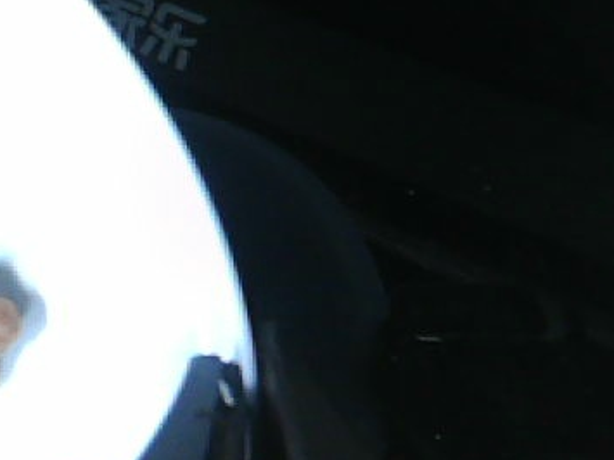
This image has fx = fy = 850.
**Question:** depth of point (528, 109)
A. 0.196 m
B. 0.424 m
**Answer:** A

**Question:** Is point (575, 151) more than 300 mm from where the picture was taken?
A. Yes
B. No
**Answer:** B

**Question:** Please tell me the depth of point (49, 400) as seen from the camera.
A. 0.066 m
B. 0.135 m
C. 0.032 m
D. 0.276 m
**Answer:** B

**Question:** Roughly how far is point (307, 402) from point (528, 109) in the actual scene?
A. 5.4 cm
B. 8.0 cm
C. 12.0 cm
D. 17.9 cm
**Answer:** C

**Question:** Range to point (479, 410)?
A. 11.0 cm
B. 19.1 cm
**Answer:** B

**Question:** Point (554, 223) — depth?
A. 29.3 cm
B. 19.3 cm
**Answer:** B

